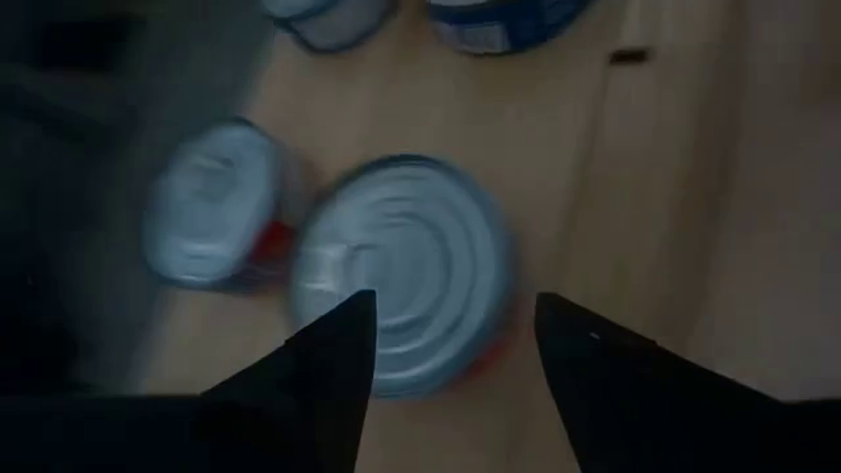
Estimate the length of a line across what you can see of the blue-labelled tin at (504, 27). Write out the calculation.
Physical size ≈ 5.7 cm
Endpoints: (434, 27), (567, 27)
Size in the image = 567 − 434 = 133 px
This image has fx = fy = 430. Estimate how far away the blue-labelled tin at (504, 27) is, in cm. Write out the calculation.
Depth = focal length × physical size ÷ size in the image = 430 × 5.7 ÷ 133 = 18.4 cm
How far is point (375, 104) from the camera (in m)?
0.21
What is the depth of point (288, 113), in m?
0.24
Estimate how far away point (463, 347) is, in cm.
13.3
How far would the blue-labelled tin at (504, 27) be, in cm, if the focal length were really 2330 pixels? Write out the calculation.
Depth = focal length × physical size ÷ size in the image = 2330 × 5.7 ÷ 133 = 99.9 cm
